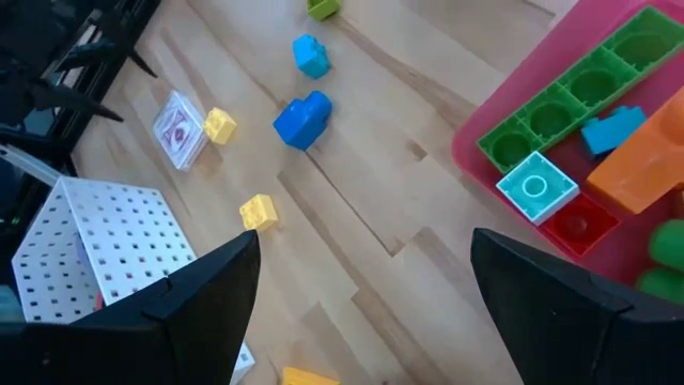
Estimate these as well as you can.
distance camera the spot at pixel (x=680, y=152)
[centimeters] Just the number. 16.9
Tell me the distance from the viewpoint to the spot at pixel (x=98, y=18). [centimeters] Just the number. 35.8
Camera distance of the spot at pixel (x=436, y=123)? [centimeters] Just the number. 30.6
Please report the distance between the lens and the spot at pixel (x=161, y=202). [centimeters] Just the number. 47.6
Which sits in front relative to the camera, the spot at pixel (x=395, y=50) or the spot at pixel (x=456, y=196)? spot at pixel (x=456, y=196)
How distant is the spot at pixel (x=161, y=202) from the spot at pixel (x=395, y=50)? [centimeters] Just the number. 36.4
